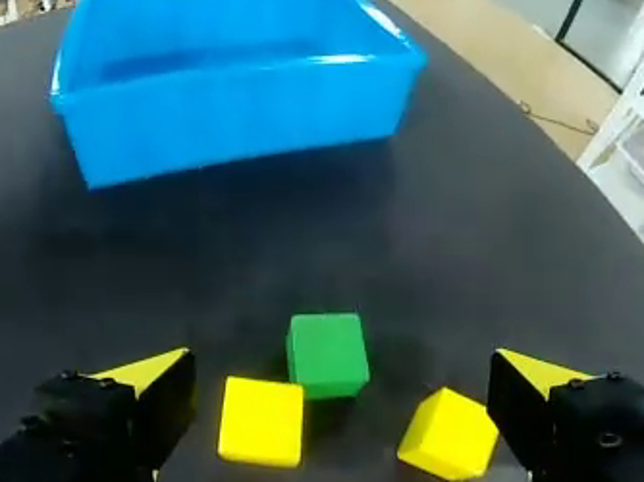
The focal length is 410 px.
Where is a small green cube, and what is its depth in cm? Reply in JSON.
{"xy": [326, 348], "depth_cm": 15.5}
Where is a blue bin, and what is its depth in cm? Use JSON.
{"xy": [187, 72], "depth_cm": 18.5}
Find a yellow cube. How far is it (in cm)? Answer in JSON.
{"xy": [261, 411], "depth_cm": 13.1}
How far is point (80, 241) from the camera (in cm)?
18.6
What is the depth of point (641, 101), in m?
1.05
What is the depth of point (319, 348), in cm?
15.4
